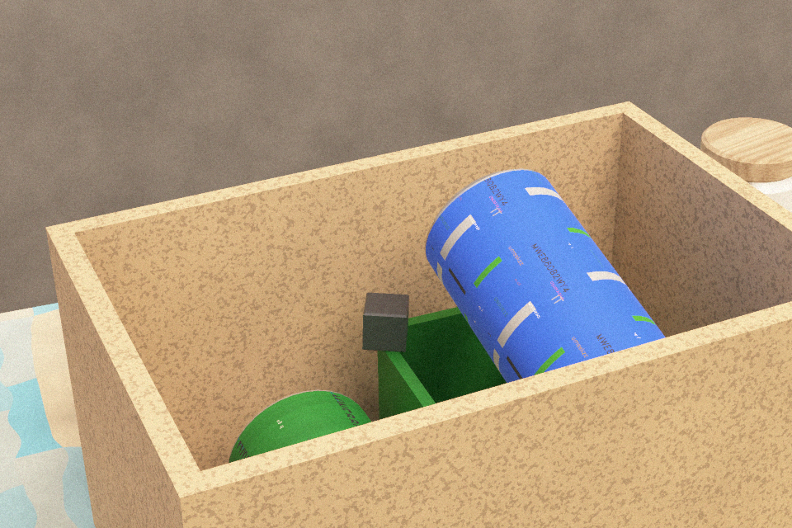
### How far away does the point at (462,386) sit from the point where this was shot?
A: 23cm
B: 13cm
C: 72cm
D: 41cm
C

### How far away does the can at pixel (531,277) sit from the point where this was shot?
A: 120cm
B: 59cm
B

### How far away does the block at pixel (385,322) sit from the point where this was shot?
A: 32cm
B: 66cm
B

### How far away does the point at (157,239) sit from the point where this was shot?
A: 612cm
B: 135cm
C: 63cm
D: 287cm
C

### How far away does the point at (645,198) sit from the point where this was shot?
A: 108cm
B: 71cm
B

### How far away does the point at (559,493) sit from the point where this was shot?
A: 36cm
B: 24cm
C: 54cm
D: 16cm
C

